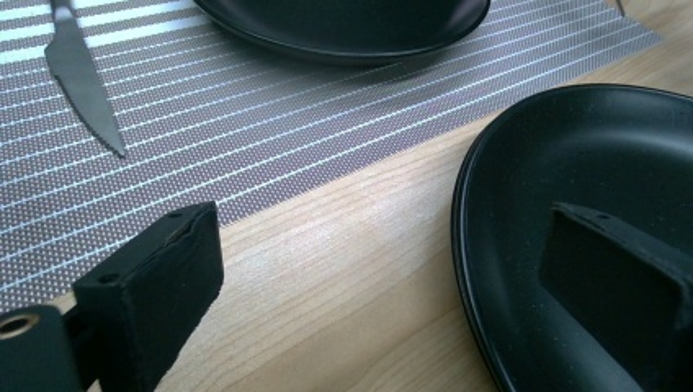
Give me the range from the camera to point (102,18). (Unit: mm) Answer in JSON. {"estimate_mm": 227}
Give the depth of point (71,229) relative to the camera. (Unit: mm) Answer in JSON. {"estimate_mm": 147}
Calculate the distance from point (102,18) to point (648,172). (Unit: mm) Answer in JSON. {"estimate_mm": 330}
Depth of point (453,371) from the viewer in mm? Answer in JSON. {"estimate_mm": 133}
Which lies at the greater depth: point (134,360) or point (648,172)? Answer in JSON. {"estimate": "point (648,172)"}
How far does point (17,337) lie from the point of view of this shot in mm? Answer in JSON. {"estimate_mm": 52}
